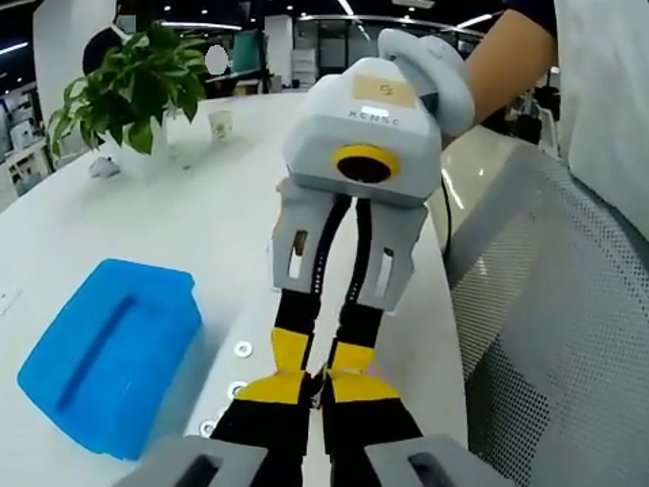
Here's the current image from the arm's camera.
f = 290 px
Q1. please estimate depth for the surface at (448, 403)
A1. About 7.0 in from the camera.

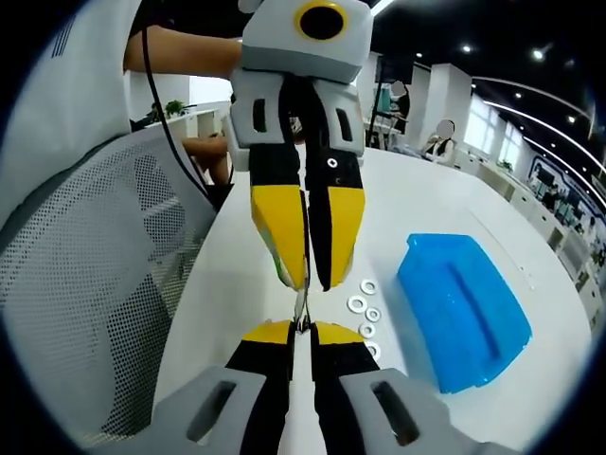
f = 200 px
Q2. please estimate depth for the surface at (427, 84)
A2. About 119.2 in from the camera.

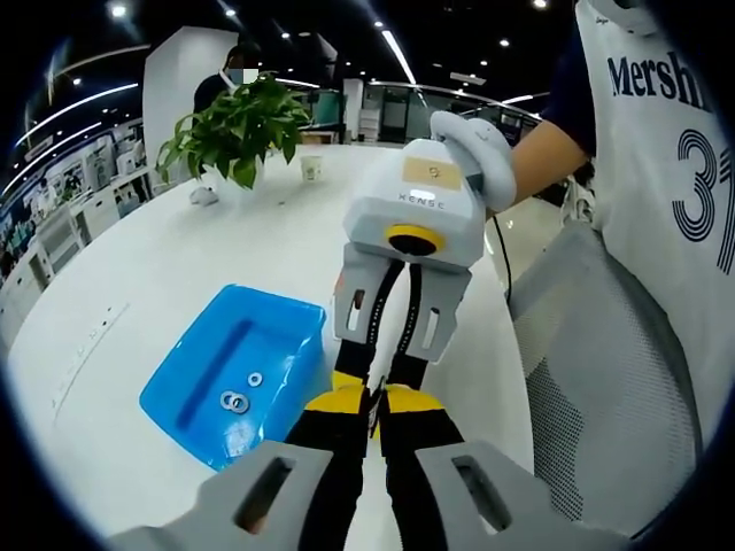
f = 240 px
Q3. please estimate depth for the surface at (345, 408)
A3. About 3.4 in from the camera.

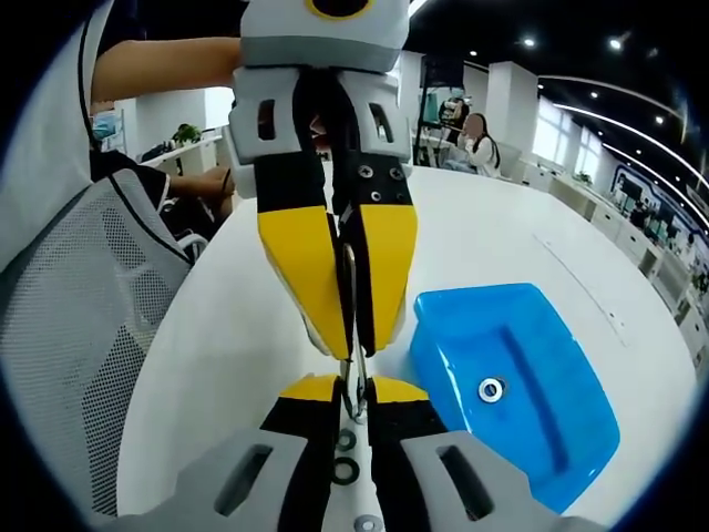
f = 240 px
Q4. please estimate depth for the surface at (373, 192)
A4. About 3.0 in from the camera.

